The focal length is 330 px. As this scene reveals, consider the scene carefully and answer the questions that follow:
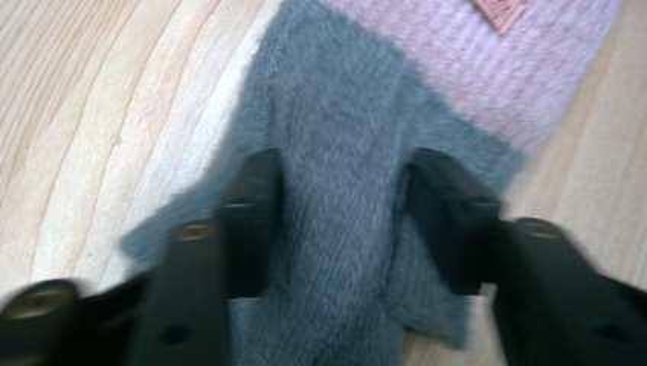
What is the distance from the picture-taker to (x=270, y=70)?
0.109m

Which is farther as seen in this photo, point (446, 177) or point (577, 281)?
point (446, 177)

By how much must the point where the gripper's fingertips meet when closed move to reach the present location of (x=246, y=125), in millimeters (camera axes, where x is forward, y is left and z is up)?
(2, 30, 14)

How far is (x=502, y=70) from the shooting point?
0.398 ft

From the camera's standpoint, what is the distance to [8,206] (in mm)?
114

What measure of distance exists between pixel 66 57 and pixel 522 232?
0.524 feet

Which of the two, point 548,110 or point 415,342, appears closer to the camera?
point 415,342

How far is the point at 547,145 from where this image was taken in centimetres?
11.8

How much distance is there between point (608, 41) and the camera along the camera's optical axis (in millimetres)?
125

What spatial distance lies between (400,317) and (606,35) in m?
0.132

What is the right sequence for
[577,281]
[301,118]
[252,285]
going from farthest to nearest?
[301,118]
[252,285]
[577,281]

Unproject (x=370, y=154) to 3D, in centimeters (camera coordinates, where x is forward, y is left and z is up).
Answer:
(10.1, -1.4, 0.9)

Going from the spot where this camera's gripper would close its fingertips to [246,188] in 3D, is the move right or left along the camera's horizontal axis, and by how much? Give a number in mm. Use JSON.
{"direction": "left", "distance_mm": 24}

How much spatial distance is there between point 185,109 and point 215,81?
0.049ft

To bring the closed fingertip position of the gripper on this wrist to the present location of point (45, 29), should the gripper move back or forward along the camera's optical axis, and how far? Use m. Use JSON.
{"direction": "forward", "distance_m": 0.018}

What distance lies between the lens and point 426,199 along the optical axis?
0.089m

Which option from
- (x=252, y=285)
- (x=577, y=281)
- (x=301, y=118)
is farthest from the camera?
(x=301, y=118)

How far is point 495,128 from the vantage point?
0.352 ft

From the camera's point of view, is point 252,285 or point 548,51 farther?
point 548,51

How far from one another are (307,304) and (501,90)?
0.100 meters

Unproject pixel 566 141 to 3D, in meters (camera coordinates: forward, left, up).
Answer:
(0.119, -0.088, 0.015)

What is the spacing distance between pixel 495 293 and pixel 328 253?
4.3cm

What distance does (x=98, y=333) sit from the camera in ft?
0.200

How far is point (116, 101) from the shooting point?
0.121 m

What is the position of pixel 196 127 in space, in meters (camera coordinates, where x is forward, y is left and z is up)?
(0.119, 0.046, 0.020)

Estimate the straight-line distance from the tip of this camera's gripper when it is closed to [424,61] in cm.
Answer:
4.6

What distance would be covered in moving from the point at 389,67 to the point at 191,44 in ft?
0.245
